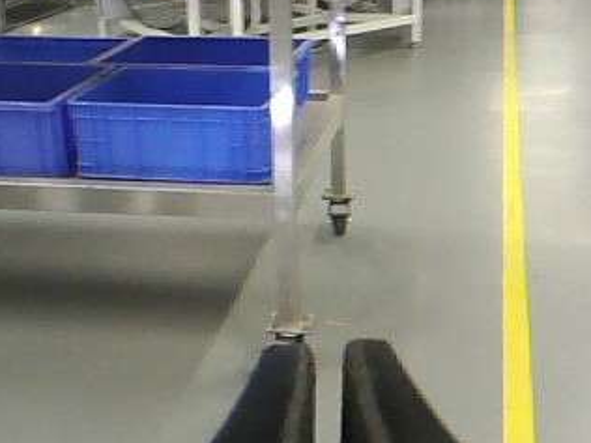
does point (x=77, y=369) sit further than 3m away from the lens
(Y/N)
N
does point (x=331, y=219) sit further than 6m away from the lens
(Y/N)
N
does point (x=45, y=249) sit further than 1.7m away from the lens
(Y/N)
Y
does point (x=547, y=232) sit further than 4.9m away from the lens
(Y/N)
N
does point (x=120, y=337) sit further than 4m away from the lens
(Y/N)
N
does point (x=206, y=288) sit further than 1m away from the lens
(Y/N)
Y
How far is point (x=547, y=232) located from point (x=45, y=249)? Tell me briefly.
The distance from point (x=547, y=232) to point (x=45, y=249) is 1.32m.
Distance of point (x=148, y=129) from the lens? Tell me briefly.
Relative to the camera, point (x=148, y=129) sits at a depth of 1.87m.
